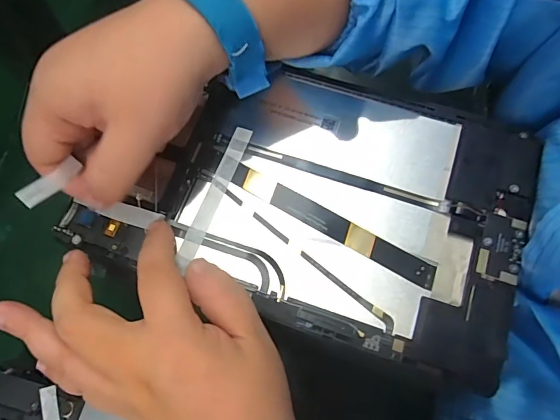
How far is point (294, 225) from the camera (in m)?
0.233
